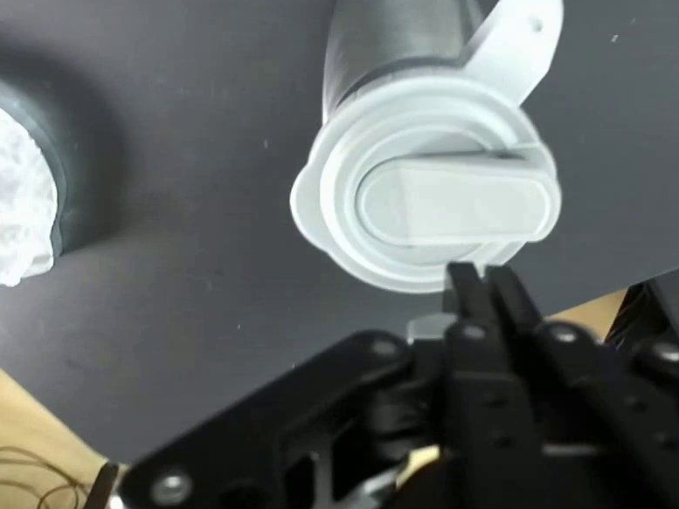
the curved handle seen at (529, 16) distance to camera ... 21.6 cm
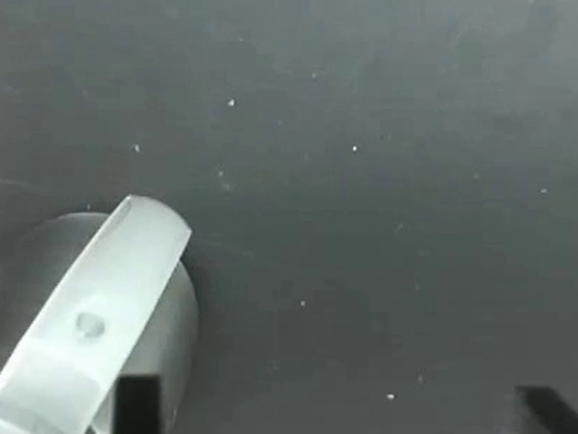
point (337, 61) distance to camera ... 44.8 cm
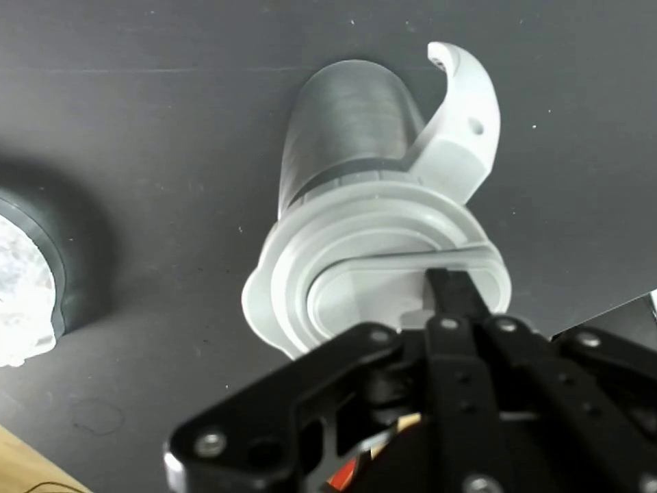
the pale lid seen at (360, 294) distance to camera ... 16.9 cm
